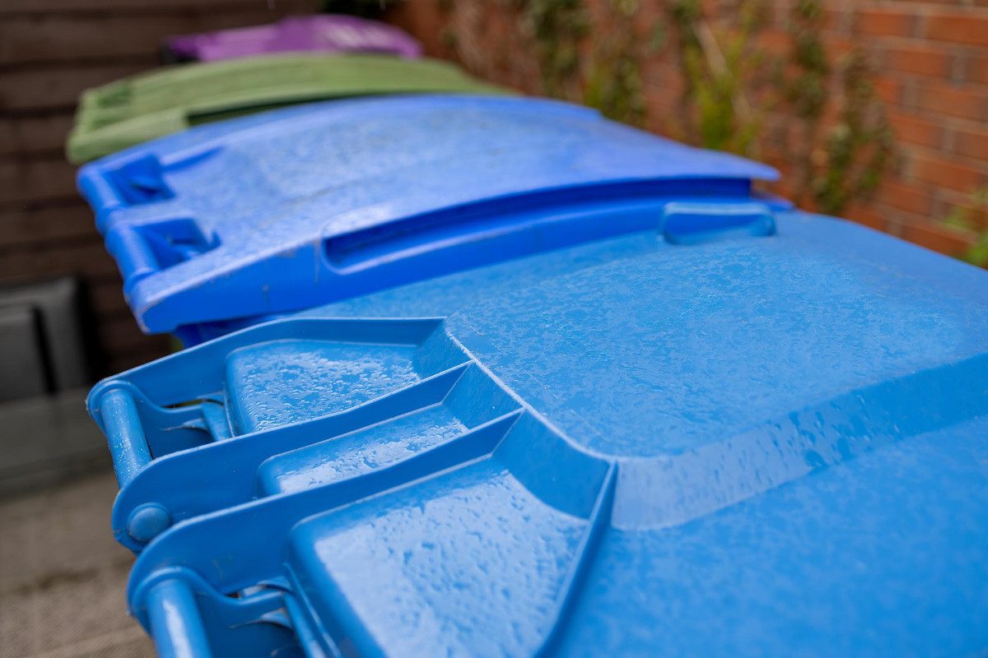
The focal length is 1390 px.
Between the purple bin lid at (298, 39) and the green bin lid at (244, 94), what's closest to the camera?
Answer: green bin lid
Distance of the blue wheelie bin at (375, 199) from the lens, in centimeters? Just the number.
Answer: 141.0
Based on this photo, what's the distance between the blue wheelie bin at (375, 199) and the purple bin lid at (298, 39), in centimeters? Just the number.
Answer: 124.1
